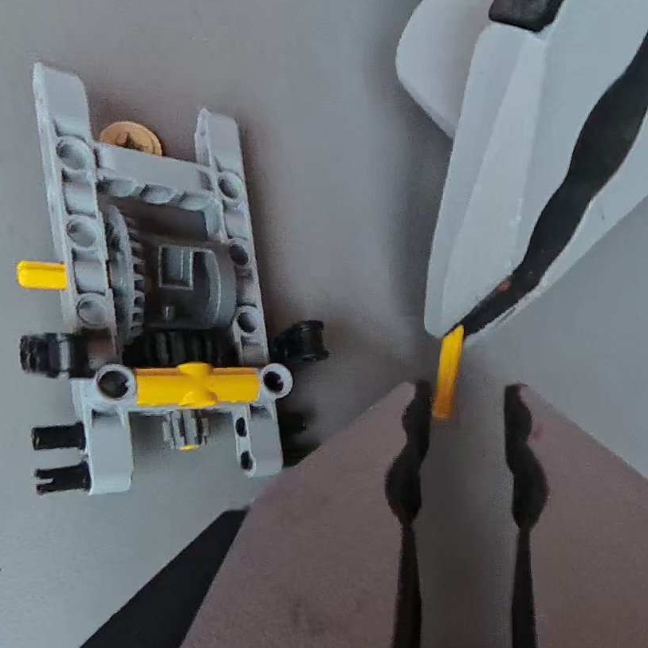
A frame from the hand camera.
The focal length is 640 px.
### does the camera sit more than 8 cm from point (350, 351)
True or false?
true

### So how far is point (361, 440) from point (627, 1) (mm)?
97 mm

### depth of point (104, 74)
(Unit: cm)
18.3 cm

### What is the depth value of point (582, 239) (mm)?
146 mm

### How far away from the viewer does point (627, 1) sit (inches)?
4.9 in

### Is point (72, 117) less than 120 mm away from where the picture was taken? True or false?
false

